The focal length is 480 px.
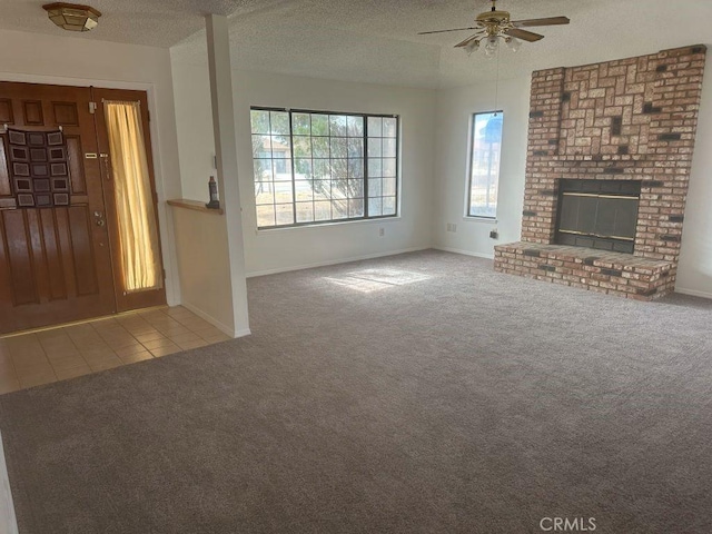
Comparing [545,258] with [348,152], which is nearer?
[545,258]

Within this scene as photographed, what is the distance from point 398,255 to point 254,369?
169 inches

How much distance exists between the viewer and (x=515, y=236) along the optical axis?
6.57 m

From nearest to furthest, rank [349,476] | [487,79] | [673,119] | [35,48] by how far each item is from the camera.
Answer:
[349,476] < [35,48] < [673,119] < [487,79]

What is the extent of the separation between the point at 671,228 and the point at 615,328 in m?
1.76

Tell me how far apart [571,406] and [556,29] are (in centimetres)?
367

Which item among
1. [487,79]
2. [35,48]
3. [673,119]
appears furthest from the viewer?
[487,79]

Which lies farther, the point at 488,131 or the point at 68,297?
the point at 488,131

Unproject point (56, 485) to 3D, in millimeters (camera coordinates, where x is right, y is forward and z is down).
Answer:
(-1323, 2121, 965)

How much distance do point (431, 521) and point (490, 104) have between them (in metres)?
5.89

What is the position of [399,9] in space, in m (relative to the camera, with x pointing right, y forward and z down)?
(0.34, 3.76, -2.02)

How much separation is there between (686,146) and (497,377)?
3.49 metres

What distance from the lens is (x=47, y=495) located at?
6.75 ft

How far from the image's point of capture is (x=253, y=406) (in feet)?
9.07

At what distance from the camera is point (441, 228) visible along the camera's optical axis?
762 cm

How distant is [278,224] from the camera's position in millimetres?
6145

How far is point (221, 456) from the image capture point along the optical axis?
7.57ft

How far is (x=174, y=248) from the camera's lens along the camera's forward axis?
4719 mm

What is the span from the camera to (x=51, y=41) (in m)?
3.88

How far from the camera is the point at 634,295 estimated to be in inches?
189

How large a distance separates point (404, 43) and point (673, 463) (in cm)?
435

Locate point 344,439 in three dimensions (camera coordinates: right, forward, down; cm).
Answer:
(-6, 243, 87)

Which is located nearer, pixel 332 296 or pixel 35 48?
pixel 35 48
